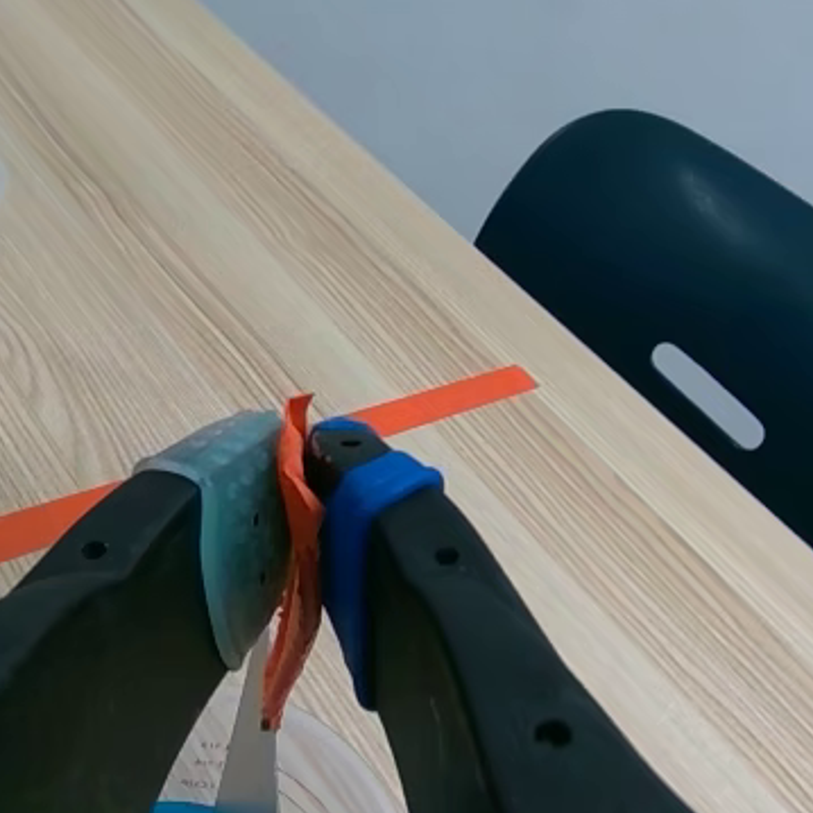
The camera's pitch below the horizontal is 38°.
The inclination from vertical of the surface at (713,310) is 7°.
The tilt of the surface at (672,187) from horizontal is 50°.
